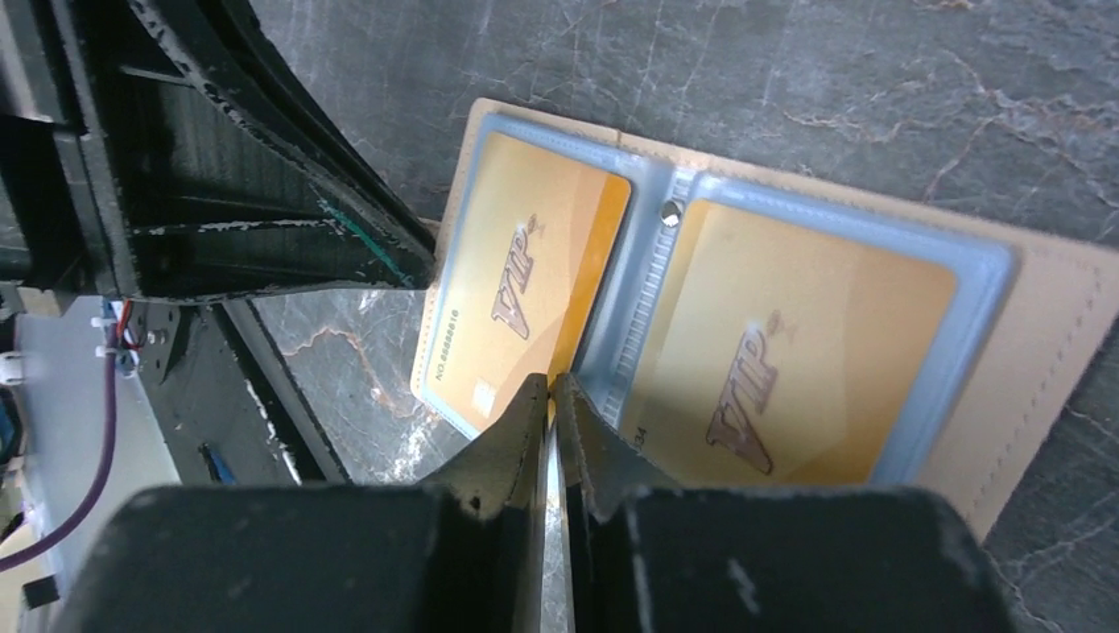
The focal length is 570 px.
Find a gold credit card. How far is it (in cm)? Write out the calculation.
Position in the image: (799, 315)
Edge pixels: (651, 324), (904, 401)
Size in pixels = sqrt((904 - 651)^2 + (401 - 324)^2) = 264 px
Physical size: about 5.5 cm
Distance = focal length * physical size / size in pixels = 570 * 5.5 / 264 = 11.9 cm
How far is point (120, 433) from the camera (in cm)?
42.7
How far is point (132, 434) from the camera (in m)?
0.410
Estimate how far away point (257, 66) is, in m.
0.145
